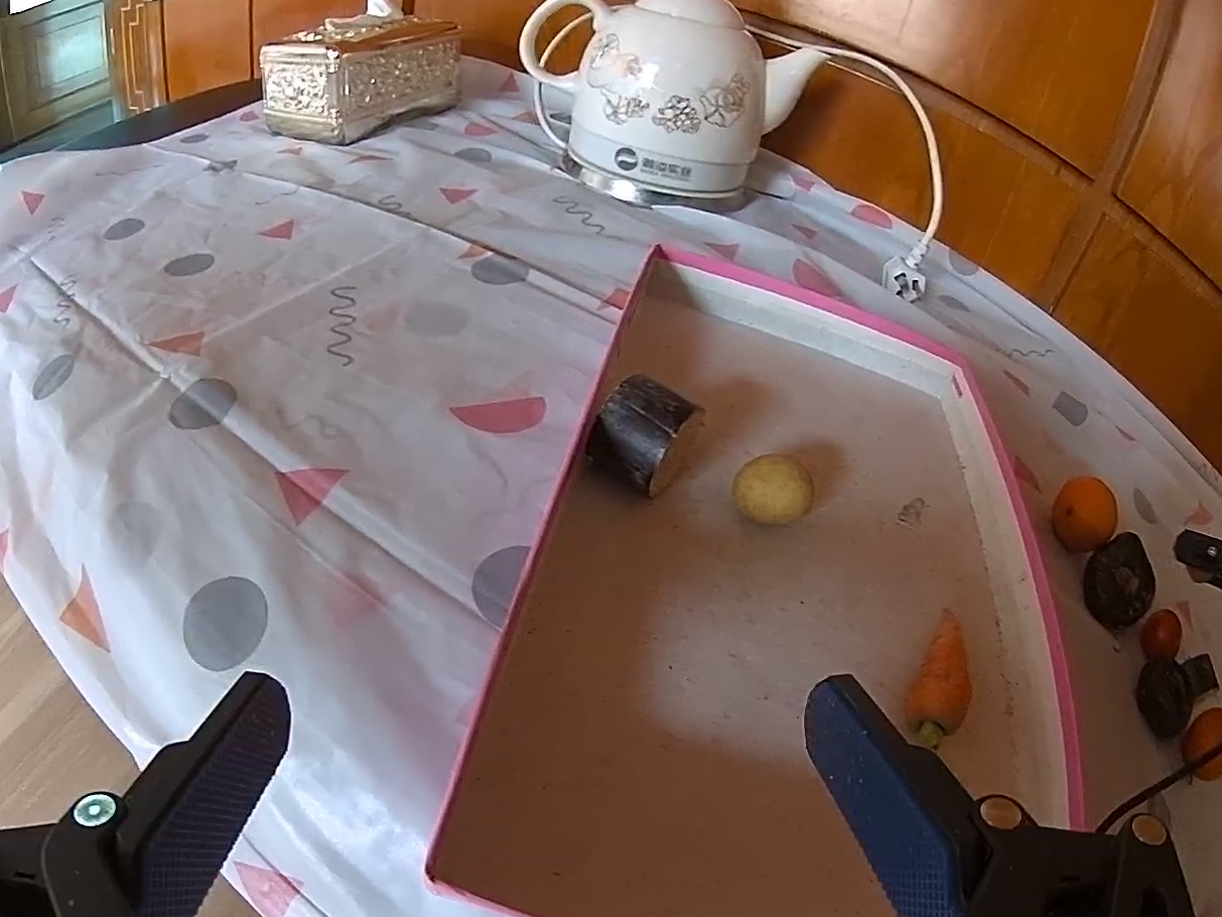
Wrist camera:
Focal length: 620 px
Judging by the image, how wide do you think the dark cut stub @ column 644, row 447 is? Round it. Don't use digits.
three centimetres
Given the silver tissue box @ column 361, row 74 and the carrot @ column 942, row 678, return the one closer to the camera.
the carrot
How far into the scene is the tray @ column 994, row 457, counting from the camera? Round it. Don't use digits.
twenty-three centimetres
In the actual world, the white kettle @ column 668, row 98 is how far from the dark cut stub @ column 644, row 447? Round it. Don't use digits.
thirty centimetres
